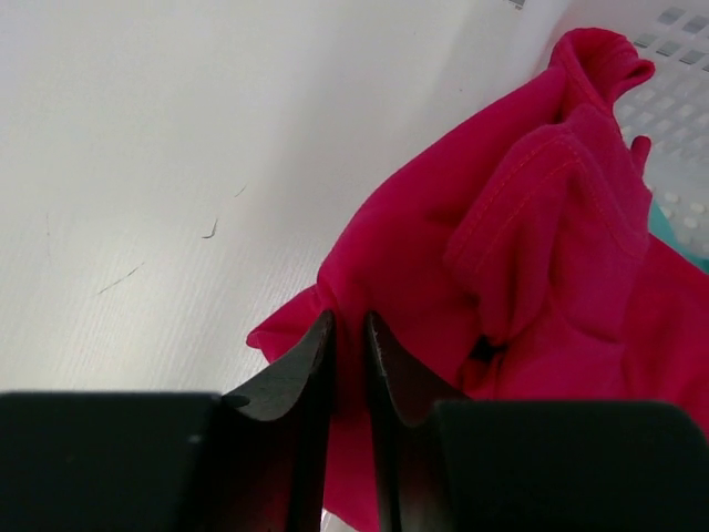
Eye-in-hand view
**Question:** If I'm looking through this camera, how far away is point 657,308 (millimeters)? Digits only.
**Answer:** 208

**Question:** Depth of point 411,171 from the viewer (millimeters)? Digits only.
**Answer:** 156

**Question:** Is point 74,41 less than 400 mm away from where the picture was taken? (yes/no)
**Answer:** yes

**Question:** What's the z-distance of point 366,95 from the camera (millimeters)? Digits only.
**Answer:** 262

**Question:** How far would I have to move to get from point 366,95 to point 252,147 in a straight line (millimeters)? Digits only.
**Answer:** 77

**Question:** Please verify whether the lens is less than 100 mm from point 111,183. (yes/no)
**Answer:** no

**Question:** So how far away from us is point 252,147 in this picture (millimeters)? Digits only.
**Answer:** 268

